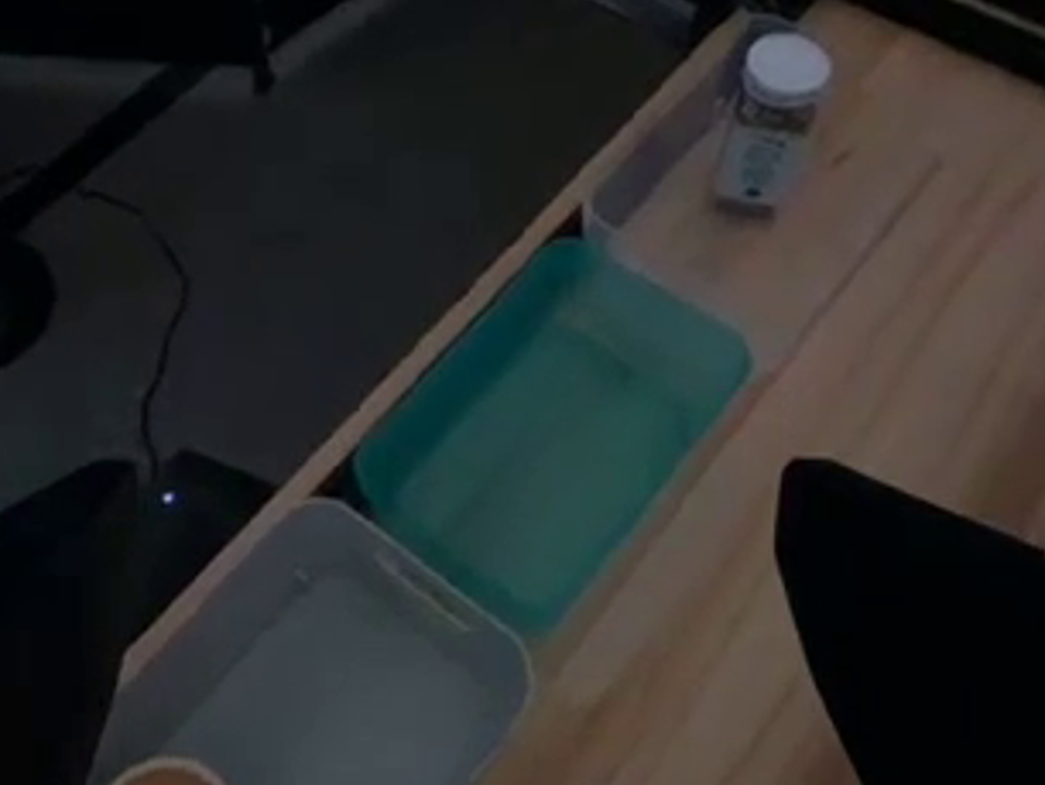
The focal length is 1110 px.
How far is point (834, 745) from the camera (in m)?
0.520
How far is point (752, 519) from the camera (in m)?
0.584
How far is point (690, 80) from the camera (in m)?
0.728
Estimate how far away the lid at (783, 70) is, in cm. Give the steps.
Actual size ≈ 4.6 cm
Edge pixels: (745, 70), (830, 70)
Size in the image = 830 − 745 = 85 px
Depth = focal length × actual size ÷ size in the image = 1110 × 4.6 ÷ 85 = 60.1 cm
